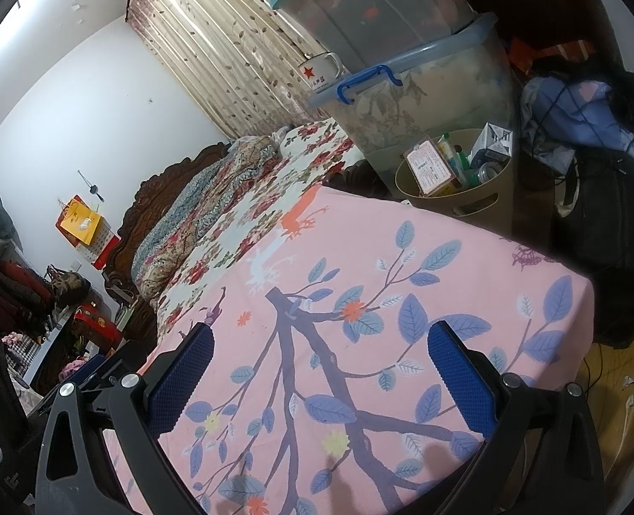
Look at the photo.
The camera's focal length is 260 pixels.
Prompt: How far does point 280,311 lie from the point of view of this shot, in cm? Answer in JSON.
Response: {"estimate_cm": 35.4}

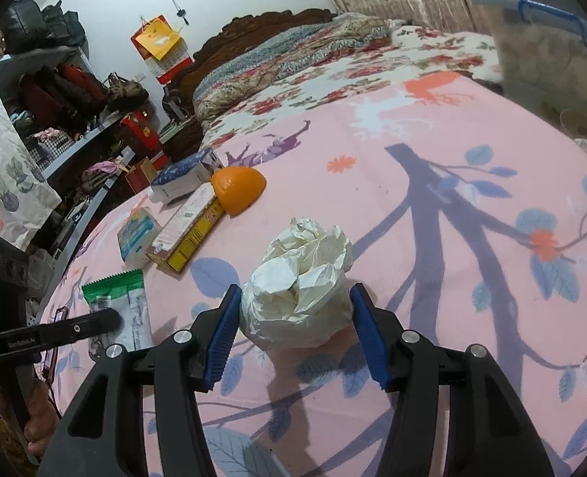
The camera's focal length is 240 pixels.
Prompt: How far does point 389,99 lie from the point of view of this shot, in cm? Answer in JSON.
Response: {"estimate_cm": 32.7}

